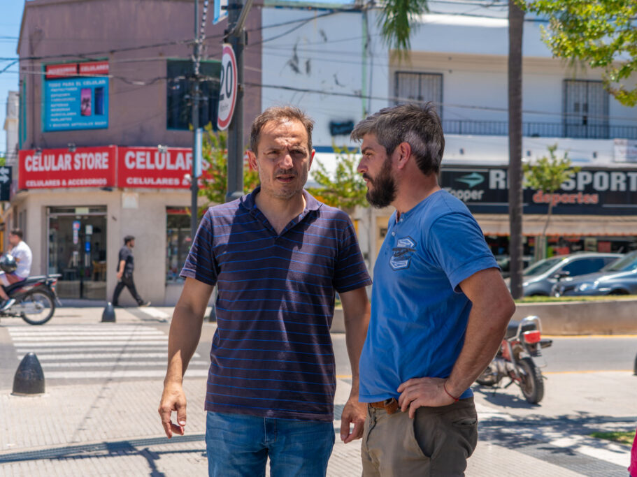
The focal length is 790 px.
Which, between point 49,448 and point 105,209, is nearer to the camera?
point 49,448

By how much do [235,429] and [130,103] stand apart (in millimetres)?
21954

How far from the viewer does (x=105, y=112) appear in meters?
23.9

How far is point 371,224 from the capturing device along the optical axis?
2488 centimetres

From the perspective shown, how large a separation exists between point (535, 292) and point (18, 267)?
1242 centimetres

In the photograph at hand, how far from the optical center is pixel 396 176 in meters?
2.85

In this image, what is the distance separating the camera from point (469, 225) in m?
2.64

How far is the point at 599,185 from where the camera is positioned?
85.5ft

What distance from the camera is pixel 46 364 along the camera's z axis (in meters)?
10.6

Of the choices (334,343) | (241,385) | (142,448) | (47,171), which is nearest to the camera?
(241,385)

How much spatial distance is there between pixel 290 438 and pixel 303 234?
2.65 ft

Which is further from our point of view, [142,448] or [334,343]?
[334,343]

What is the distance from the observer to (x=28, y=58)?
21891 mm

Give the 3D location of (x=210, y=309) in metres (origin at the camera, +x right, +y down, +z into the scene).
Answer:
(-2.78, 1.81, 20.24)

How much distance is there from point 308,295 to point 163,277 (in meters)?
21.2

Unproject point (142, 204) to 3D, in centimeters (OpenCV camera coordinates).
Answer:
(-531, -103, 2371)

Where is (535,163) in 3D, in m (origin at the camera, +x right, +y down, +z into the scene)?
(6.93, -2.41, 25.27)

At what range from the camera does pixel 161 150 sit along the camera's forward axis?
23064mm

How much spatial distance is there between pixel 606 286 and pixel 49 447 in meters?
15.7

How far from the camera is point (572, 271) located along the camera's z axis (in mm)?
20734

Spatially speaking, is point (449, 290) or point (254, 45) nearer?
point (449, 290)

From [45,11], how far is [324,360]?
2396 cm

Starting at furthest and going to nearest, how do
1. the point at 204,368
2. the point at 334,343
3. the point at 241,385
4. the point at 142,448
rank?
the point at 334,343
the point at 204,368
the point at 142,448
the point at 241,385
